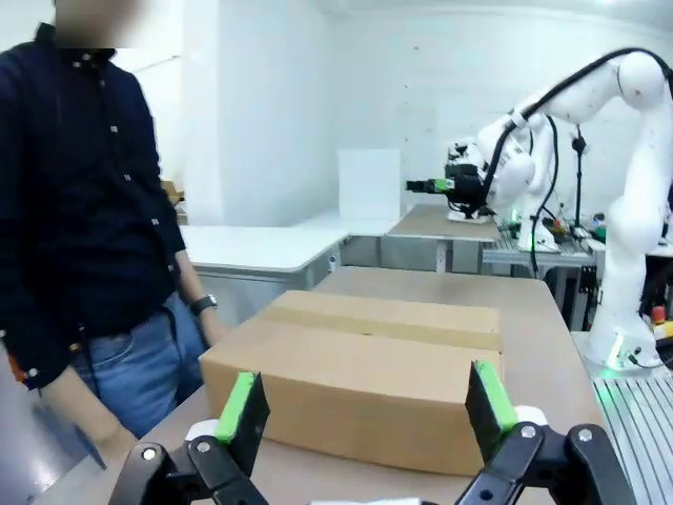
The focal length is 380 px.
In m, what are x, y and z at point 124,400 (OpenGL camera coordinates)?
(-0.353, -0.237, -0.537)

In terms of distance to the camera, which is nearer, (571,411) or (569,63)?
(571,411)

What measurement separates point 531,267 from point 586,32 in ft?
7.253

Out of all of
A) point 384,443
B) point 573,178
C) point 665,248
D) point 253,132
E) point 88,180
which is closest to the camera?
point 384,443

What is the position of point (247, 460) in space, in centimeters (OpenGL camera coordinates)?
(-2.9, -6.6, -11.1)

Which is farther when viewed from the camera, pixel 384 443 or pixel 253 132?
pixel 253 132

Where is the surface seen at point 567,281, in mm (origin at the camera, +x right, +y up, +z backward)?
(1377, -139, -1988)

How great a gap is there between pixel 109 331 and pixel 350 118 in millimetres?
2923

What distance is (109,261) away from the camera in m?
0.516

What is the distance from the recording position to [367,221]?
2181 mm

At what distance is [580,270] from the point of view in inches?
62.01

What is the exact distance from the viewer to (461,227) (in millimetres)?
1968

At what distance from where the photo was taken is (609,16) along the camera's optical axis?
202.6 centimetres

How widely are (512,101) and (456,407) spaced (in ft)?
9.819

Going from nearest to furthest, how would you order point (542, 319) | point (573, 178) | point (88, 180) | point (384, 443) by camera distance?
point (384, 443) → point (88, 180) → point (542, 319) → point (573, 178)

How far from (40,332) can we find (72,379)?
0.076 meters

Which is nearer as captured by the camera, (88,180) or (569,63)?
(88,180)

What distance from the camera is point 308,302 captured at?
0.592 meters

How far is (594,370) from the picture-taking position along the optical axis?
0.701m

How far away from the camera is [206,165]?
190.1cm

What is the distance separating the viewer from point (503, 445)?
0.278 ft

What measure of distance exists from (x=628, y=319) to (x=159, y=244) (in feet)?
3.200

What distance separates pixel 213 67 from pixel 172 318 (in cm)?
155.1
